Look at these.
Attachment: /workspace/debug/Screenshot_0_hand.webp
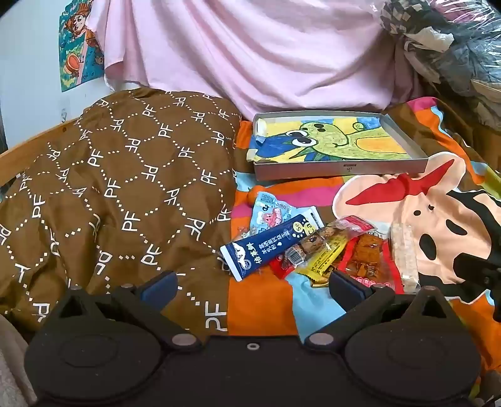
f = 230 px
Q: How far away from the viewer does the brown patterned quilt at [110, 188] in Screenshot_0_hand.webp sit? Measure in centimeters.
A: Around 32.0 centimeters
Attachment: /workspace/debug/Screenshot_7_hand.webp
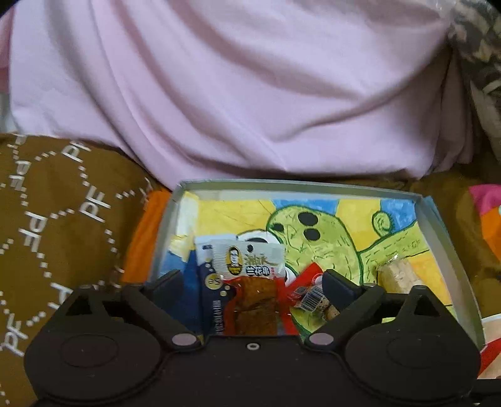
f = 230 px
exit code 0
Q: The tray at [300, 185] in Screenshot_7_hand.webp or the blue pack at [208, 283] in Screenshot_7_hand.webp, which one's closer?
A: The blue pack
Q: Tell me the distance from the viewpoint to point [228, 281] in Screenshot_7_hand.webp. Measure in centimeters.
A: Around 19.6 centimeters
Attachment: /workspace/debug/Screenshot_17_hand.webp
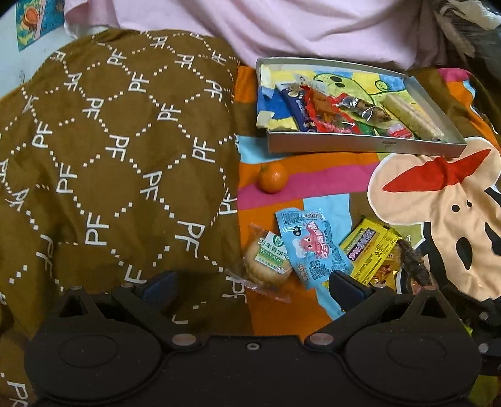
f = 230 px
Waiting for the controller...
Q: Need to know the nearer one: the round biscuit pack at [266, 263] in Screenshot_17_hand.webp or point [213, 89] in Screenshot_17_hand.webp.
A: The round biscuit pack at [266, 263] in Screenshot_17_hand.webp
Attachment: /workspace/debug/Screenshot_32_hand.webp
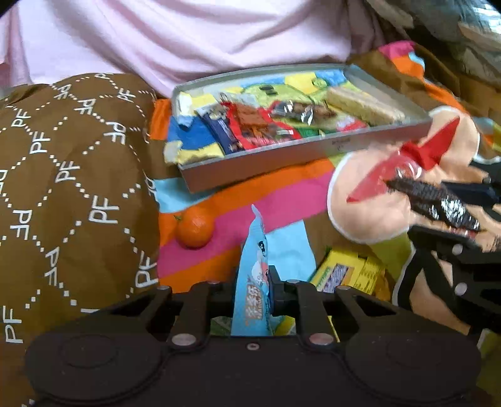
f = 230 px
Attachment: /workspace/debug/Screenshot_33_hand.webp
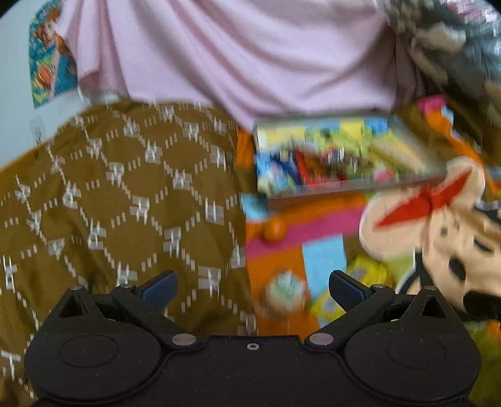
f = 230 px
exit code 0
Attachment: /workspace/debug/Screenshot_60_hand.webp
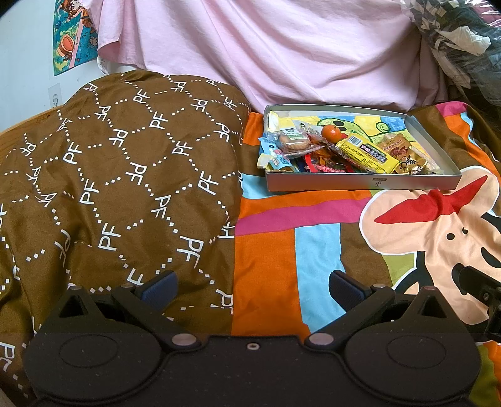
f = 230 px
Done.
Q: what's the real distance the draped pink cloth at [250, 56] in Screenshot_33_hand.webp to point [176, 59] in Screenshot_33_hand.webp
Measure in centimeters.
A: Around 17.6 centimeters
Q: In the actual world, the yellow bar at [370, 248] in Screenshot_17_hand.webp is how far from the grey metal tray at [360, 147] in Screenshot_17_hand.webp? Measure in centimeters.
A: Around 13.9 centimeters
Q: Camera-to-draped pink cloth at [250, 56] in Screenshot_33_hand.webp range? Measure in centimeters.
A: Around 46.6 centimeters
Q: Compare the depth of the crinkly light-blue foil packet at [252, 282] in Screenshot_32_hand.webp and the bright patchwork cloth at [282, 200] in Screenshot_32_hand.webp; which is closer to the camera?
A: The crinkly light-blue foil packet
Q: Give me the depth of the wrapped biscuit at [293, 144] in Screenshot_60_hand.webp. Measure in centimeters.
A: Around 33.8 centimeters
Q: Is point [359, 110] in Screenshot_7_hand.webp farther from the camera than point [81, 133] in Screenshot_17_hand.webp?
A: Yes
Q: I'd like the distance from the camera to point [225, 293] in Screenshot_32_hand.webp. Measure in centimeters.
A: Around 10.2 centimeters
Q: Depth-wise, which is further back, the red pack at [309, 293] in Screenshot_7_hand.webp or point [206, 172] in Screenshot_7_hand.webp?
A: Point [206, 172] in Screenshot_7_hand.webp
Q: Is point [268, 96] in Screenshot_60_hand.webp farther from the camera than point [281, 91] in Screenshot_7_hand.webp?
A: Yes
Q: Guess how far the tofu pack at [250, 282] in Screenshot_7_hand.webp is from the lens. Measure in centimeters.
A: Around 20.2 centimeters
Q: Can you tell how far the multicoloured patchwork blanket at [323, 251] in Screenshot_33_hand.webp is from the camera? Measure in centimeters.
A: Around 30.4 centimeters
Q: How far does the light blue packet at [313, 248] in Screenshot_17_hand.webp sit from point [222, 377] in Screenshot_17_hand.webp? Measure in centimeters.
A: Around 18.9 centimeters
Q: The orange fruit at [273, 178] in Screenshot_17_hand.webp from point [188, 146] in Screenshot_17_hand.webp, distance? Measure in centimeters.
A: Around 9.9 centimeters
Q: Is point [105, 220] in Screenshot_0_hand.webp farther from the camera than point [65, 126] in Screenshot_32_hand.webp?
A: Yes
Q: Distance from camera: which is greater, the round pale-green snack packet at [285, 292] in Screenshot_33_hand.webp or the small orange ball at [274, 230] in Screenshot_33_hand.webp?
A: The small orange ball
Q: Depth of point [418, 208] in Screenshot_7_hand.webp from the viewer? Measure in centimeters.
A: Around 29.3 centimeters
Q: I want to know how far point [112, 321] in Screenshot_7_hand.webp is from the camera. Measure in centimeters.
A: Around 6.0 centimeters
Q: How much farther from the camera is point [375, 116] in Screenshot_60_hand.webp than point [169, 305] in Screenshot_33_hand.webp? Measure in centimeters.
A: 24.0 centimeters
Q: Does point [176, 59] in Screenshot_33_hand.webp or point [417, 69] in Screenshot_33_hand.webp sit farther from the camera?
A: Point [417, 69] in Screenshot_33_hand.webp
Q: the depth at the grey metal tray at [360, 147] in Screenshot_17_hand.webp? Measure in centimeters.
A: Around 28.5 centimeters
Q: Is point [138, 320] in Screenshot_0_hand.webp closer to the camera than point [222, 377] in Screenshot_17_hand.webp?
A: No
